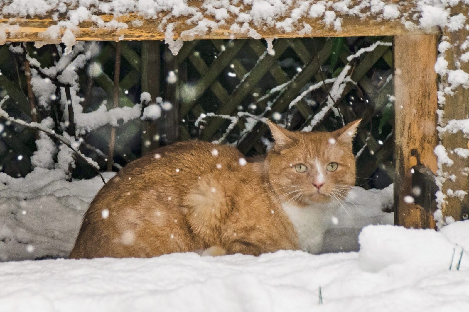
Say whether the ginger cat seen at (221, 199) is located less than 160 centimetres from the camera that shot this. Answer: Yes
